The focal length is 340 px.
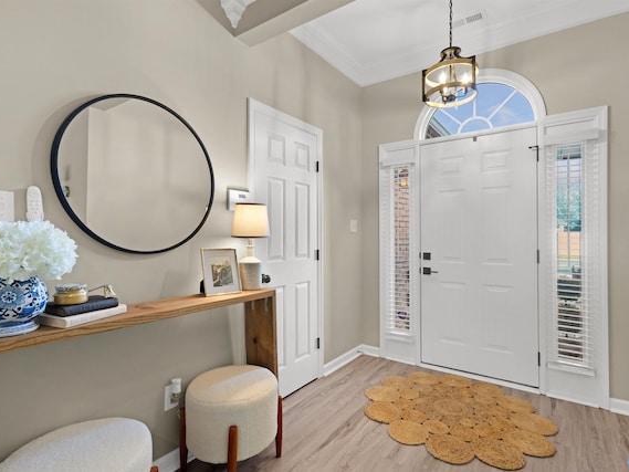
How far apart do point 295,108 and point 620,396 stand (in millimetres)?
3204

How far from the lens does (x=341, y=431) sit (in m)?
2.20

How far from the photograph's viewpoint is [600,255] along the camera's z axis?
2.46 metres

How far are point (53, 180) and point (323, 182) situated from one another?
203 cm

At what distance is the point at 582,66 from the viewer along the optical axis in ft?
8.39

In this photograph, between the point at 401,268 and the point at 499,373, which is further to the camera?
the point at 401,268

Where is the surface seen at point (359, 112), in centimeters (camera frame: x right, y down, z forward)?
(48, -131, 363)

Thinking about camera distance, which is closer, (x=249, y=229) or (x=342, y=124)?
(x=249, y=229)

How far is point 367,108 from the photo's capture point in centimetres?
363

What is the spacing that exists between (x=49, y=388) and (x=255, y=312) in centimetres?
105

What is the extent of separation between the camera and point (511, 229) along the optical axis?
2821 mm

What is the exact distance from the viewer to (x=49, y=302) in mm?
1375

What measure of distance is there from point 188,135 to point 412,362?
2.79 metres

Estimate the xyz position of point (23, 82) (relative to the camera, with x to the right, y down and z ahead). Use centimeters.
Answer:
(-115, -61, 138)

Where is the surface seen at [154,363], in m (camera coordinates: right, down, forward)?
(-0.83, 0.66, 1.80)

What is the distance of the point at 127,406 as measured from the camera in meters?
1.69

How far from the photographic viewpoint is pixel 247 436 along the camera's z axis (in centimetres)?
168

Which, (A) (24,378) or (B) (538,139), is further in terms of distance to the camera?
(B) (538,139)

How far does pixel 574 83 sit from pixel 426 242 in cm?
166

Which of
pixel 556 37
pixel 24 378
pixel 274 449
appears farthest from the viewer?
pixel 556 37

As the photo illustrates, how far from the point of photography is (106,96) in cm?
161

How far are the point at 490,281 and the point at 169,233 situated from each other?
100 inches

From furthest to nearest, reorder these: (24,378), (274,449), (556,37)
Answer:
(556,37), (274,449), (24,378)
